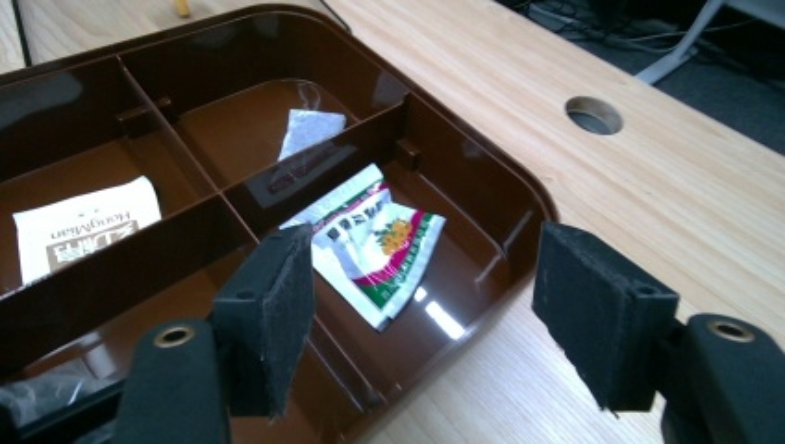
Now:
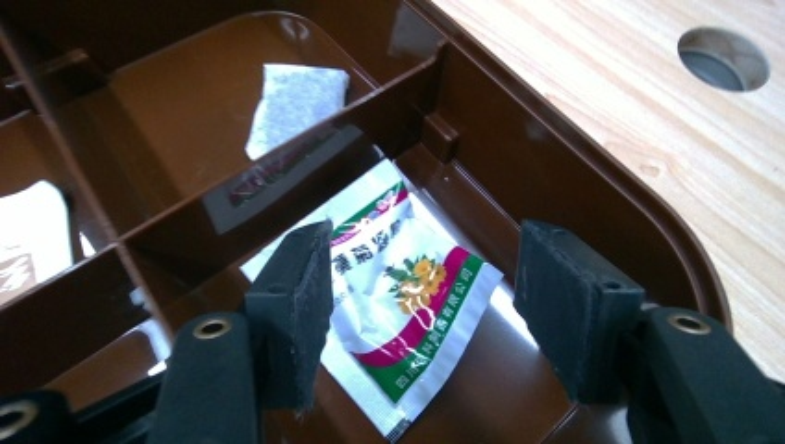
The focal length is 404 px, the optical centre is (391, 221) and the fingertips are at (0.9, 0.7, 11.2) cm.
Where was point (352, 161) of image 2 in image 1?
[350, 166]
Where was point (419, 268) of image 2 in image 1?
[395, 226]
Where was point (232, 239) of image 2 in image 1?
[271, 212]
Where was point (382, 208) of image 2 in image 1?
[371, 192]
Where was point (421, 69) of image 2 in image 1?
[392, 108]
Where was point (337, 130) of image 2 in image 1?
[340, 148]
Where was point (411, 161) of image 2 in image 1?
[389, 171]
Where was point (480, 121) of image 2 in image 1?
[434, 145]
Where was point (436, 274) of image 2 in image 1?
[405, 228]
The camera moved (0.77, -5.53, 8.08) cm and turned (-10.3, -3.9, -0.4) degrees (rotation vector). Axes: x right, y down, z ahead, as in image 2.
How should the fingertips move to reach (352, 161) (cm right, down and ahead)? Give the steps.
In image 1: (350, 166)
Lens distortion: small
Without the rotation = (350, 166) rotated by (10.3, 3.9, 0.4) degrees = (377, 90)
Disparity in y = 90 - 161 = -71 px
Pixels from centre = 90 - 221 = -131 px
Depth = (focal length × move down - pixels from centre × move ahead) / disparity = (404 × (-5.53) - (-131) × 8.08) / (-71) = (-2234.12 - (-1058.48)) / (-71) = -1175.64 / (-71) = 16.6 cm
Right of the camera = (x - centre x) × depth / focal length = (352 - 391) × 16.6 / 404 = -1.6 cm
Down from the camera = (y - centre y) × depth / focal length = (161 - 221) × 16.6 / 404 = -2.5 cm
Offset = (right, down, depth) - fingertips = (-1.6, -2.5, 16.6) - (0.9, 0.7, 11.2) = (-2.5, -3.2, 5.4) cm
Would closing now pinch that exact spot? no
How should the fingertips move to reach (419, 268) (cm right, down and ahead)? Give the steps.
In image 1: (395, 226)
Lens distortion: small
Without the rotation = (395, 226) rotated by (10.3, 3.9, 0.4) degrees = (423, 153)
Disparity in y = 153 - 268 = -115 px
Pixels from centre = 153 - 221 = -68 px
Depth = (focal length × move down - pixels from centre × move ahead) / disparity = (404 × (-5.53) - (-68) × 8.08) / (-115) = (-2234.12 - (-549.44)) / (-115) = -1684.68 / (-115) = 14.6 cm
Right of the camera = (x - centre x) × depth / focal length = (419 - 391) × 14.6 / 404 = 1.0 cm
Down from the camera = (y - centre y) × depth / focal length = (268 - 221) × 14.6 / 404 = 1.7 cm
Offset = (right, down, depth) - fingertips = (1.0, 1.7, 14.6) - (0.9, 0.7, 11.2) = (0.1, 1.0, 3.4) cm
Would closing now pinch that exact spot? no
